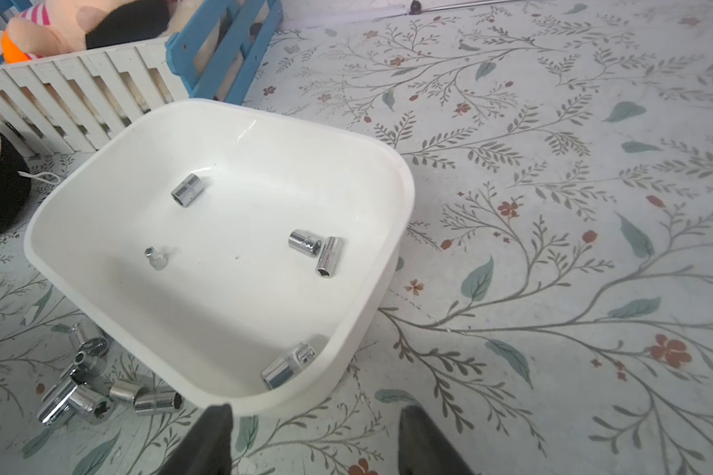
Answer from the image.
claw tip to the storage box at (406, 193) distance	5 inches
